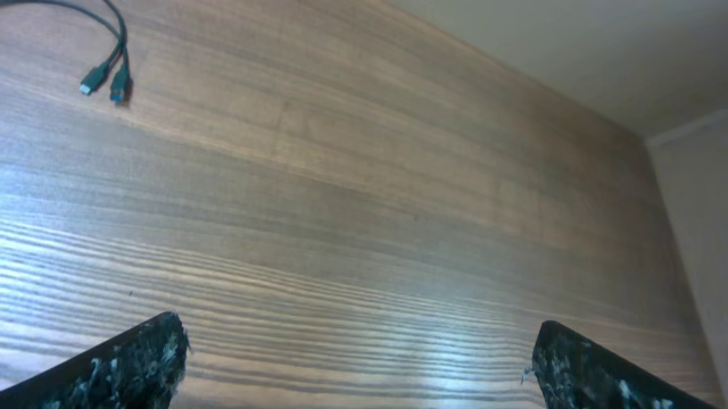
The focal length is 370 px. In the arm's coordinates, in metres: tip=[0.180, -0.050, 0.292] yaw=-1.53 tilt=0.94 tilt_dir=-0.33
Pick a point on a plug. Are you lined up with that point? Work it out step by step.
Plug: at (94, 78)
Where the gripper would land if lowered straight down: (219, 352)
Offset right in the image ≈ -0.163 m
Offset up in the image ≈ 0.260 m
Image right, in the arm's axes = (cos(yaw), sin(yaw)) = (cos(-1.53), sin(-1.53)) = (0.041, -0.999)
Image up, in the arm's axes = (-sin(yaw), cos(yaw)) = (0.999, 0.041)
Move = offset right × image right + offset up × image up = -0.163 × (0.041, -0.999) + 0.260 × (0.999, 0.041) = (0.253, 0.173) m
New position = tip + move = (0.180, -0.050) + (0.253, 0.173) = (0.433, 0.123) m
Length of the move = √(0.253² + 0.173²) = 0.306 m
Lined up (within 0.02 m)? 0.306 ≥ 0.02, so no
